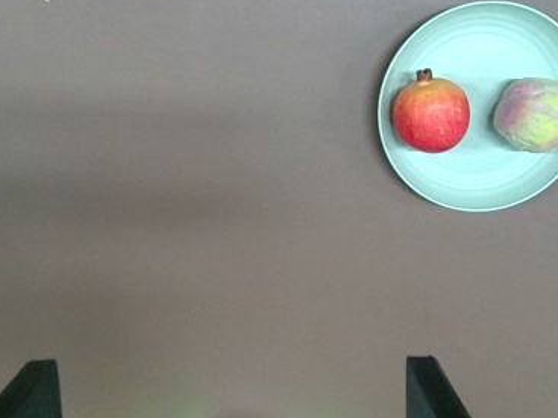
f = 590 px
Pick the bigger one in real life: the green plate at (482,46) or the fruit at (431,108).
the green plate
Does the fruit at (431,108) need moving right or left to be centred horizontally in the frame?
left
